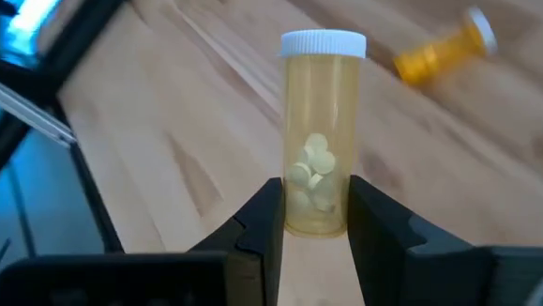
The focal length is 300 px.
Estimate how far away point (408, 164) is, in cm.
22.0
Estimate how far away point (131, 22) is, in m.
0.427
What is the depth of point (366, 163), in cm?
23.4
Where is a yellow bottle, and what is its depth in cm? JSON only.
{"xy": [435, 57], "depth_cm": 22.3}
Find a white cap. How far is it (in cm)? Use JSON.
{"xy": [312, 41], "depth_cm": 8.6}
